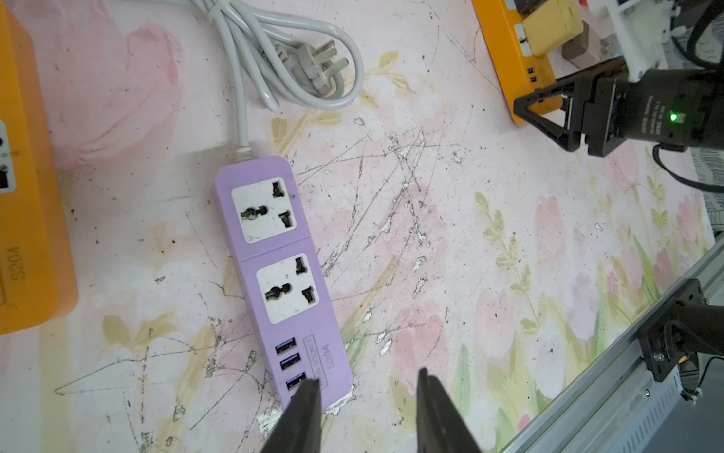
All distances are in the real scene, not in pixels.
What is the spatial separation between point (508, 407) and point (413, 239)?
0.620 ft

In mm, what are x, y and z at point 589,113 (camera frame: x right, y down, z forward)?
(210, -97, 292)

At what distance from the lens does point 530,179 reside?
376mm

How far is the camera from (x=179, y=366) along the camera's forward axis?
0.694 ft

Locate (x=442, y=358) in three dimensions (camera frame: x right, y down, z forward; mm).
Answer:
(73, 111, 300)

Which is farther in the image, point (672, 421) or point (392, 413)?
point (672, 421)

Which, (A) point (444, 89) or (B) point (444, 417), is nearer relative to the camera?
(B) point (444, 417)

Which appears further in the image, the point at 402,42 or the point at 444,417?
the point at 402,42

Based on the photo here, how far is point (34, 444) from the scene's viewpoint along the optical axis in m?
0.180

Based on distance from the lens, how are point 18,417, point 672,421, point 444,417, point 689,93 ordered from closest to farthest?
point 444,417, point 18,417, point 689,93, point 672,421

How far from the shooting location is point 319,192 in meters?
0.262

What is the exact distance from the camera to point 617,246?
446mm

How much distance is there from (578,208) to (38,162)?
0.507 metres

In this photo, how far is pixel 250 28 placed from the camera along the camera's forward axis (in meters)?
0.219

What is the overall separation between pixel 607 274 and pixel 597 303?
0.143 ft

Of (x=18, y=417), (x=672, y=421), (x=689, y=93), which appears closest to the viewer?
(x=18, y=417)

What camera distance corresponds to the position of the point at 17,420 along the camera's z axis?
0.178 m

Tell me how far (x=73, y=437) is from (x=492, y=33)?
45.8cm

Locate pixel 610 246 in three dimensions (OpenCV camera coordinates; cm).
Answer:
(33.8, 2.4, 43.9)

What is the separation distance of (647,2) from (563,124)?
0.132 meters

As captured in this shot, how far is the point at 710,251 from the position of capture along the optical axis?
57.8 cm

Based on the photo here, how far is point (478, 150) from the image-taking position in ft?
1.125

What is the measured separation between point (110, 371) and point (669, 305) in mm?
665
